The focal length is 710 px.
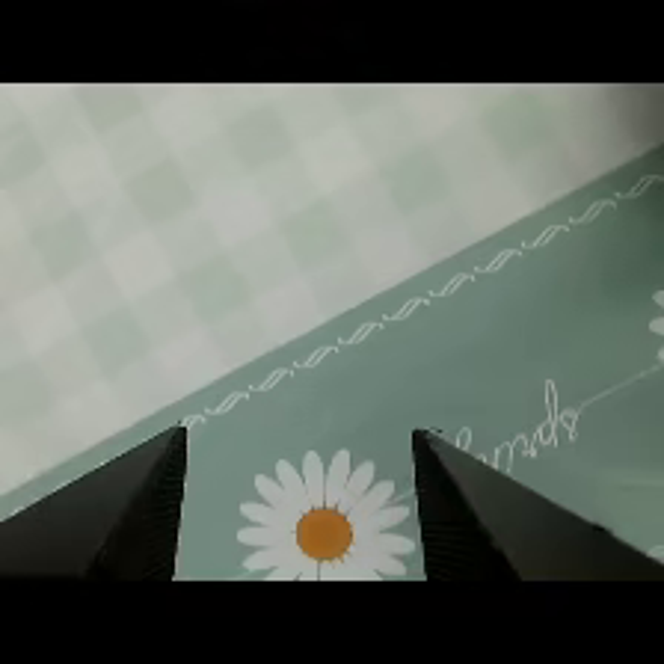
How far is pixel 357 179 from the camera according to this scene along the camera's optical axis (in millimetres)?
486

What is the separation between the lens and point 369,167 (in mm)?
485

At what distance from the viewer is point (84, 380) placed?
19.60 inches

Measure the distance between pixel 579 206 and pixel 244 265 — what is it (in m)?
0.229

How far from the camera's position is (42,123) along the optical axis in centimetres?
49.9

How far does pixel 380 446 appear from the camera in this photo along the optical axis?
19.12 inches

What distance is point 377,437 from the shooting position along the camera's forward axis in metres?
0.486

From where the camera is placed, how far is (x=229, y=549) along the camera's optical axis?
1.618ft

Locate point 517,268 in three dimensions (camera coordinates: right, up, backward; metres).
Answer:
(0.140, 0.051, -0.479)

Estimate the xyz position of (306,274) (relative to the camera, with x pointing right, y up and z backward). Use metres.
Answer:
(-0.002, 0.048, -0.488)

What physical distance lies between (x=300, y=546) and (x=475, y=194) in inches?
10.58

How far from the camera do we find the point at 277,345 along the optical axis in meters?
0.490

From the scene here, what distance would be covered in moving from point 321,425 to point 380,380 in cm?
5.1

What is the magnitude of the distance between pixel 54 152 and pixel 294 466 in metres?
0.276

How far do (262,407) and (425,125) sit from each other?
8.74 inches

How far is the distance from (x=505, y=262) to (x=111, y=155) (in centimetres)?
28.1

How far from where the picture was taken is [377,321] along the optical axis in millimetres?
485

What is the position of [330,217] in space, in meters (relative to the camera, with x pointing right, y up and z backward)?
(0.015, 0.086, -0.487)
